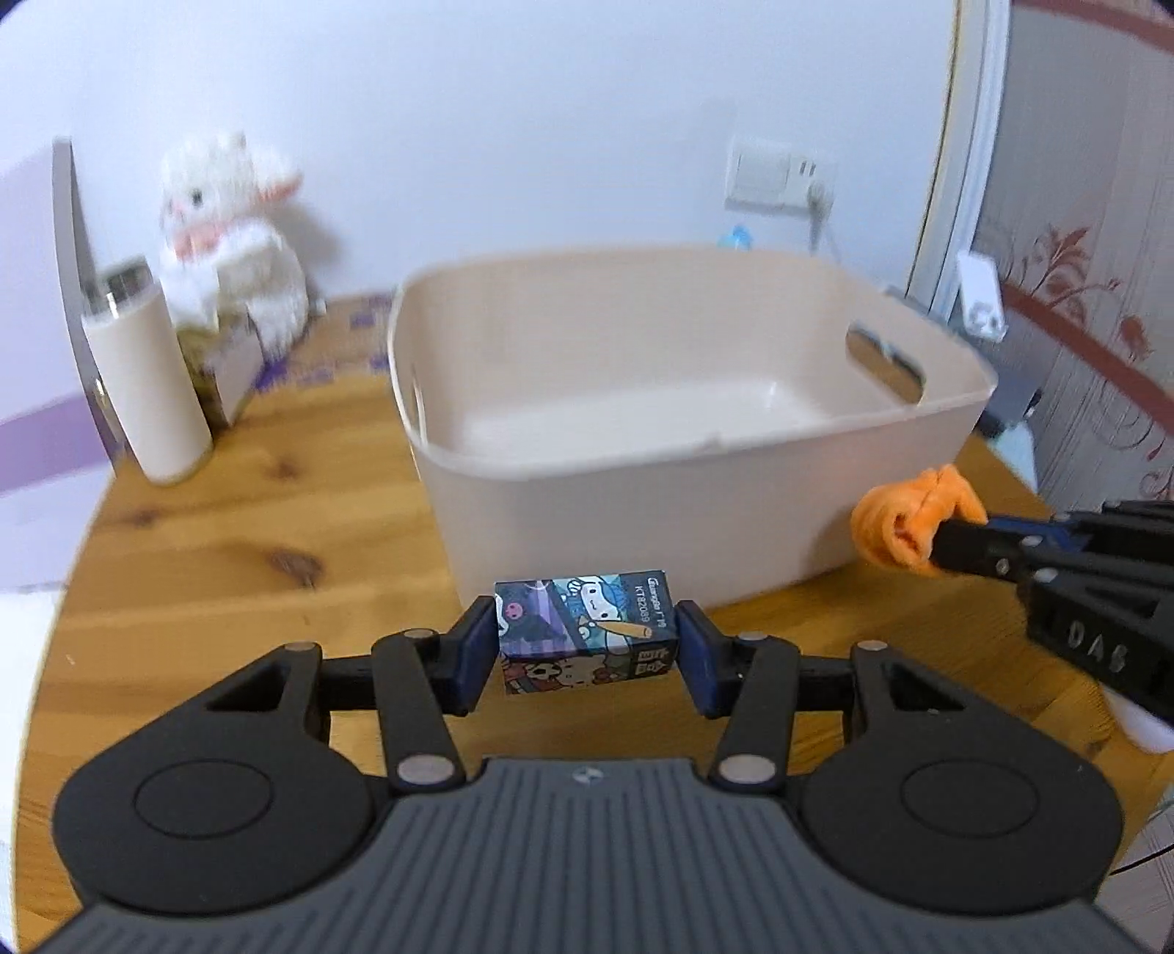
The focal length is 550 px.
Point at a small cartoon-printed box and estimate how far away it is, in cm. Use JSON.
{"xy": [582, 635], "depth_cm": 13.6}
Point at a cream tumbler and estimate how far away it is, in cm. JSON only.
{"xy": [147, 382], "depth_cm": 27.1}
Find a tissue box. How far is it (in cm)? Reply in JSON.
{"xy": [227, 366], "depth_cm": 36.2}
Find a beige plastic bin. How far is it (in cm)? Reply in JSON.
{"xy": [646, 505], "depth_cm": 17.5}
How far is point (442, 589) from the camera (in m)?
0.269
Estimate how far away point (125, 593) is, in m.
0.241
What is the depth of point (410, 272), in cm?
56.8
